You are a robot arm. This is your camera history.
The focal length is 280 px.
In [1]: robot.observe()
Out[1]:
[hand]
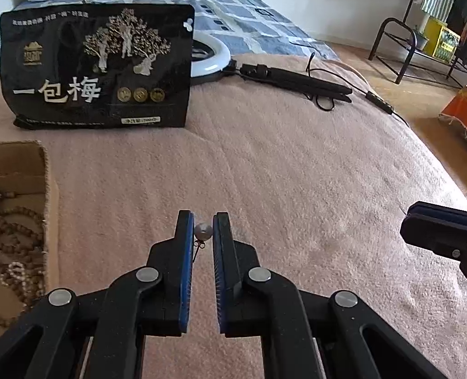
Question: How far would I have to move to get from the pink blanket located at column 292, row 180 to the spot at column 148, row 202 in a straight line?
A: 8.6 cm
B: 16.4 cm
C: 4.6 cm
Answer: B

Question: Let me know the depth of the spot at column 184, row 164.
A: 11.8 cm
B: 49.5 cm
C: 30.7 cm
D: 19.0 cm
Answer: C

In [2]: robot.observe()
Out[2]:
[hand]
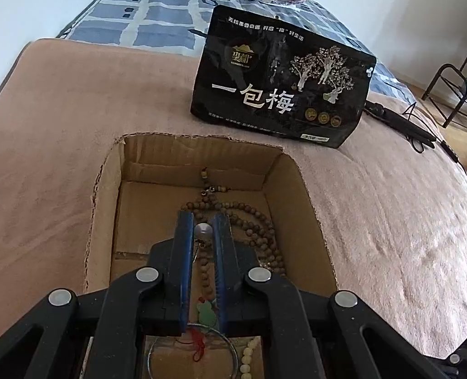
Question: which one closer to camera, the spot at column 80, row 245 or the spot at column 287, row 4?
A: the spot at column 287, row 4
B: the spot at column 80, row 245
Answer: B

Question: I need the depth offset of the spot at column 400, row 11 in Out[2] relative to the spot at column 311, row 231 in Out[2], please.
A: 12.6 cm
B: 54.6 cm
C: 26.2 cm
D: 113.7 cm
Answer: D

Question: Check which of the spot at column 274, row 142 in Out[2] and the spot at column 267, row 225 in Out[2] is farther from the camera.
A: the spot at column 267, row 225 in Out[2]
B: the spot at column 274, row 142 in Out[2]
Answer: B

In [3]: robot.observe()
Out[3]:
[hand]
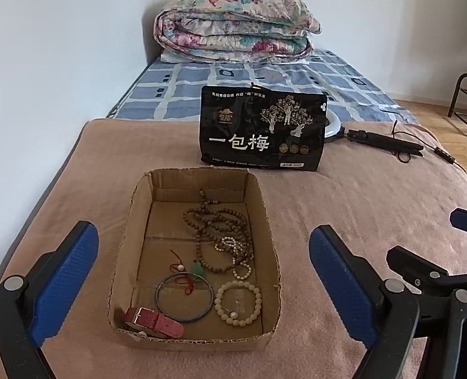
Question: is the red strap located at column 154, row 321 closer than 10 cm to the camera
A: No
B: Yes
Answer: A

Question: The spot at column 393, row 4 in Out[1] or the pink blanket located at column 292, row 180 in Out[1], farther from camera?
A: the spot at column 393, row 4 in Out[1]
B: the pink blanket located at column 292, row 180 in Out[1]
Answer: A

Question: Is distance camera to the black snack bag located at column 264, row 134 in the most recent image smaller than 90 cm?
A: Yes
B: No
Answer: A

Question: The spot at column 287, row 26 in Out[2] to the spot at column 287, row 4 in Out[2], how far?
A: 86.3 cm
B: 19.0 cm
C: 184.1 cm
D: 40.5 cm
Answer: A

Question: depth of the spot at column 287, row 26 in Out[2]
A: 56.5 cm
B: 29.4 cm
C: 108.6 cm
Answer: B

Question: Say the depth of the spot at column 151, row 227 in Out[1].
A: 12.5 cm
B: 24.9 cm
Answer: B

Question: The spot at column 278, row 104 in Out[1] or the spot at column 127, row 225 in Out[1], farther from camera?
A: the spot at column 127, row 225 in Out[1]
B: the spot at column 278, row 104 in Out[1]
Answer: B

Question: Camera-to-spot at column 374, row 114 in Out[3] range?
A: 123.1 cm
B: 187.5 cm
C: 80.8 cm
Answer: C

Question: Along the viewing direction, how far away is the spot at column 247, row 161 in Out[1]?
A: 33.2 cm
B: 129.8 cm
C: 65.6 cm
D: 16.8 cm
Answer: A

